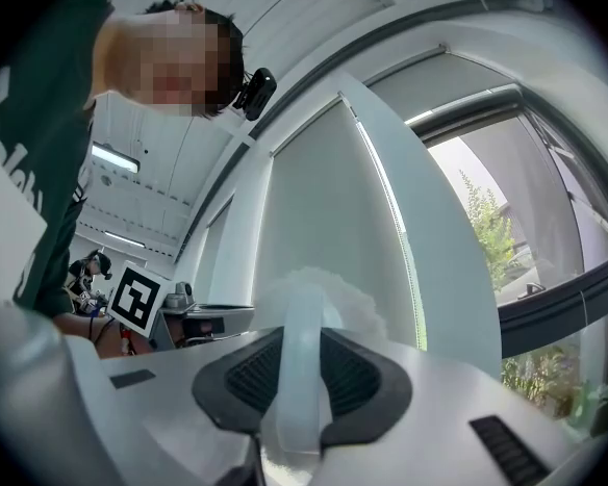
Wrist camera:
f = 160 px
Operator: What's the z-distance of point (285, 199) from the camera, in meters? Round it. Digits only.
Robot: 0.87
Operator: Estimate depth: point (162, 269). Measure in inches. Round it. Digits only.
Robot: 136
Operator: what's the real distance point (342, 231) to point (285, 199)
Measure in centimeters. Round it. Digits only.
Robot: 46
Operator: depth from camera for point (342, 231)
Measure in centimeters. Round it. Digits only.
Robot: 52
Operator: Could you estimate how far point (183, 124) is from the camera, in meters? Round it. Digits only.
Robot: 1.14
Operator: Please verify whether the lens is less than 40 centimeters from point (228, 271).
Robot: Nope.
